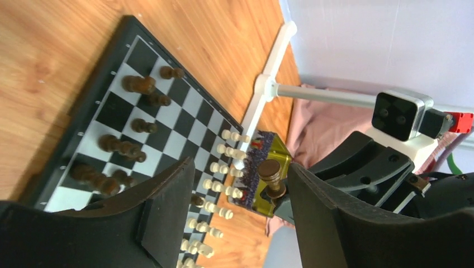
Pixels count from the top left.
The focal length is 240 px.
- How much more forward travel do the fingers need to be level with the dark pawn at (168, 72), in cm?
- Roughly 14.5 cm.
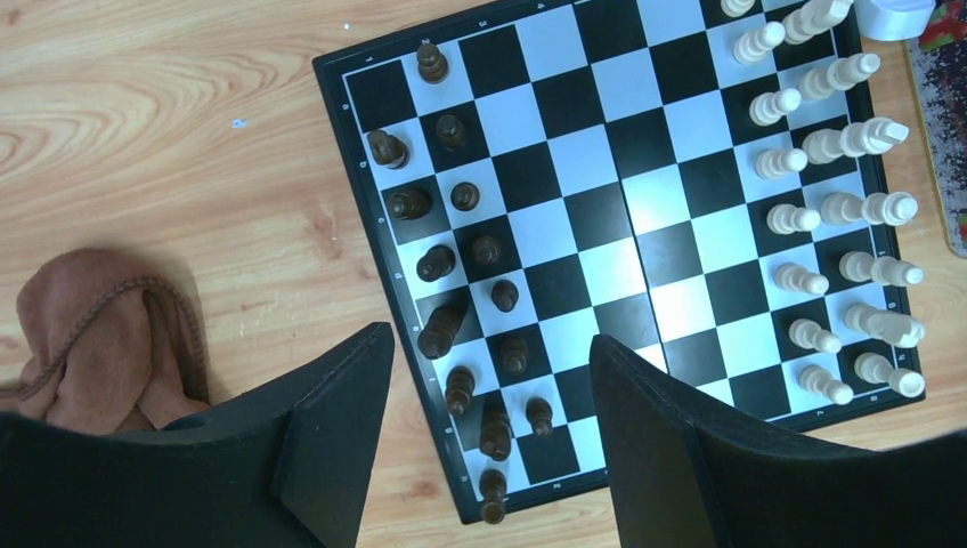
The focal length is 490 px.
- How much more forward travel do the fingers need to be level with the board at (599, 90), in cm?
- Roughly 16.6 cm.
